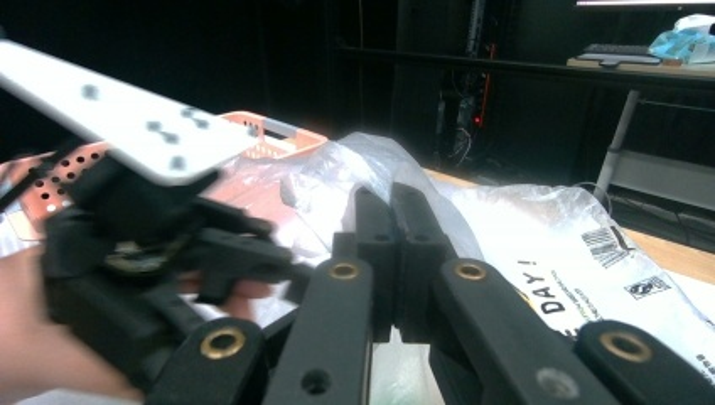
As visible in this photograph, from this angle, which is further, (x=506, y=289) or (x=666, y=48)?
(x=666, y=48)

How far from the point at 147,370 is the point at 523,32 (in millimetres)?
2084

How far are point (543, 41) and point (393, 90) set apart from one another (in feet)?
2.656

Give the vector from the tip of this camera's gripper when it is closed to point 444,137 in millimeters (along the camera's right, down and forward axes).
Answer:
(471, -362, 1899)

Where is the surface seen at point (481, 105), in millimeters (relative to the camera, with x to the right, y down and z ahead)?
(671, -521, 1971)

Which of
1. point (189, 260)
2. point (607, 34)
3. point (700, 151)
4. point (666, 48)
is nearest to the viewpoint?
point (189, 260)

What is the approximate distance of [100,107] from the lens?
5.23 inches

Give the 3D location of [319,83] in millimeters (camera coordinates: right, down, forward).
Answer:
(-155, -493, 1521)

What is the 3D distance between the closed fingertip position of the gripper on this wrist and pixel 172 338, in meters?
0.091

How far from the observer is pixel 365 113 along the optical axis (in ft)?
5.417

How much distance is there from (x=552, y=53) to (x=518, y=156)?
49.8 centimetres

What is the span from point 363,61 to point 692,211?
55.07 inches

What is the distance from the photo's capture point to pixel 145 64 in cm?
108.6

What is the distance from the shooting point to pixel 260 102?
144.9 cm

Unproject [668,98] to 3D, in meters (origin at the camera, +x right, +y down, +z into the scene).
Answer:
(1.090, -0.362, 1.272)

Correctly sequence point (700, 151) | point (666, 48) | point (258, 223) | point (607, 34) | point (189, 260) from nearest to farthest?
point (189, 260), point (258, 223), point (666, 48), point (700, 151), point (607, 34)

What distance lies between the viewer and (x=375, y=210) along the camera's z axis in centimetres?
9.9

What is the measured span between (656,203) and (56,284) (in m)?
1.806

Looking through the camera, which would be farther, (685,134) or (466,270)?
(685,134)

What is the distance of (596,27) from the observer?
1.537 m

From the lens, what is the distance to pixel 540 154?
1741mm

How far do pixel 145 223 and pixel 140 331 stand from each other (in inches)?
1.86

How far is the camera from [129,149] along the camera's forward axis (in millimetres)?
129

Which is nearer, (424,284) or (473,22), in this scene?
(424,284)

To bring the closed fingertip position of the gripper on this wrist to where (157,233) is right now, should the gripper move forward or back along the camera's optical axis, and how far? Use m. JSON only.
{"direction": "forward", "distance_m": 0.044}

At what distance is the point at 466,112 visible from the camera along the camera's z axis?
1.973 meters

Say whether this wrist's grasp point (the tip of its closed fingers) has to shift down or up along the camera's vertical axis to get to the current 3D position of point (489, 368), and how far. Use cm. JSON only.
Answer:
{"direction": "down", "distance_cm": 1.7}
